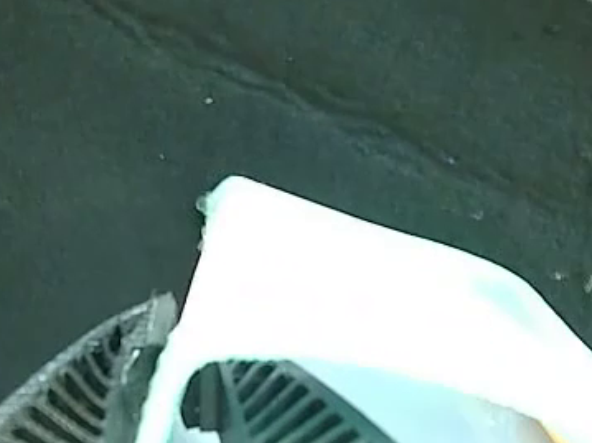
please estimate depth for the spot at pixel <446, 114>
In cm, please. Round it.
Maybe 27 centimetres.
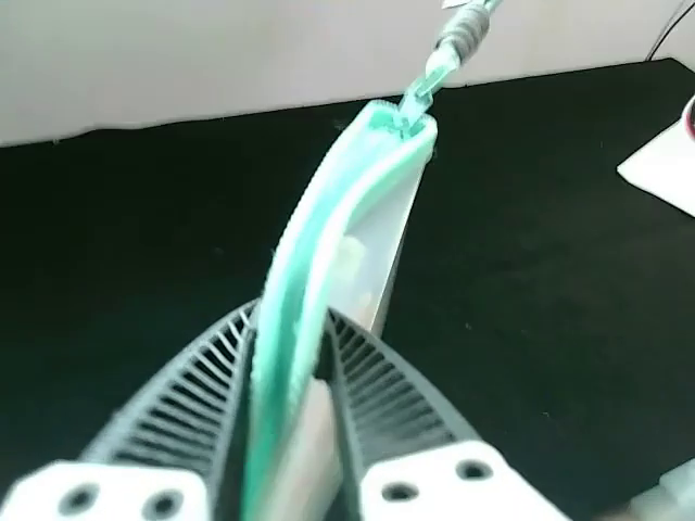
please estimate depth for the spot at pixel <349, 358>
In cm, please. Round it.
Maybe 11 centimetres.
